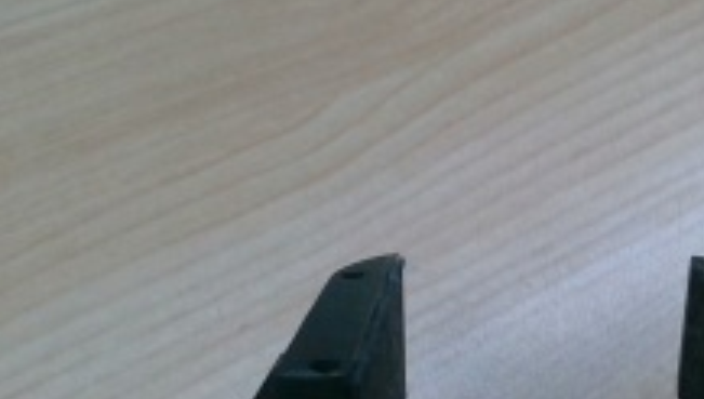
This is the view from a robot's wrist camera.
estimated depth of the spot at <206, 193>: 178 millimetres
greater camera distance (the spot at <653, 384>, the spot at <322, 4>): the spot at <322, 4>
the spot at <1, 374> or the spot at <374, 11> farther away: the spot at <374, 11>
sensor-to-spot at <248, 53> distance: 206 millimetres
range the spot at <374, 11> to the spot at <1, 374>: 130 millimetres
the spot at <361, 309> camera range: 87 millimetres
